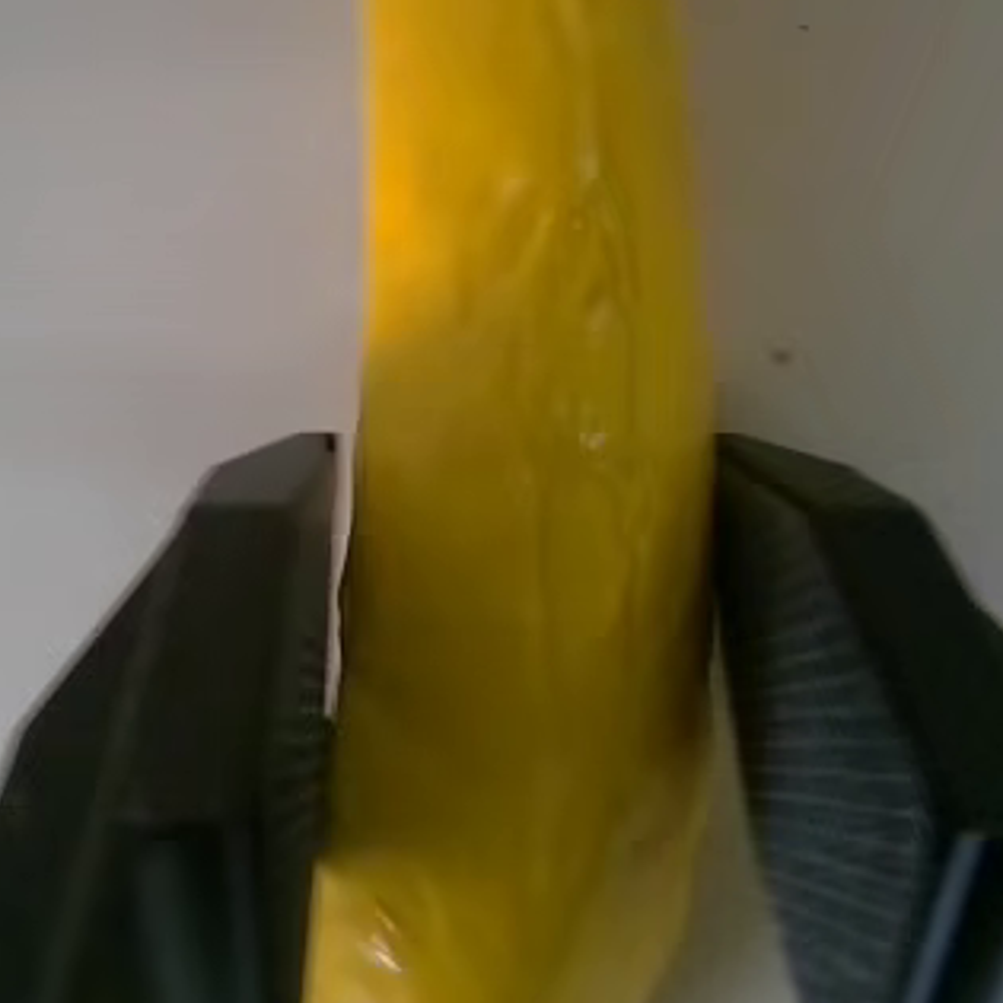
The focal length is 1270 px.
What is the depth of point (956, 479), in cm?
8.5
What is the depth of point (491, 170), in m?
0.084
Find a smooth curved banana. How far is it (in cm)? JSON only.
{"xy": [526, 415], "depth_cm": 8.1}
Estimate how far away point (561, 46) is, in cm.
8.5
